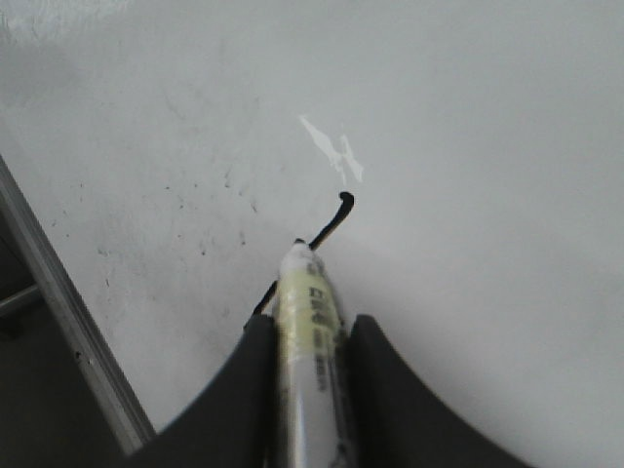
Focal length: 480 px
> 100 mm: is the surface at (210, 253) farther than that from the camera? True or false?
true
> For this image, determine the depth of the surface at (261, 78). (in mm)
Depth: 202 mm.
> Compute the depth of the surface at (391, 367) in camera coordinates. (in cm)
Depth: 8.8 cm.
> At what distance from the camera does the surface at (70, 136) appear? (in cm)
It's 27.4 cm away.
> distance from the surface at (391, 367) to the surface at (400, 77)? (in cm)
Straight line: 11.3 cm.
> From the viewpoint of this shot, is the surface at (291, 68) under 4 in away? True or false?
false
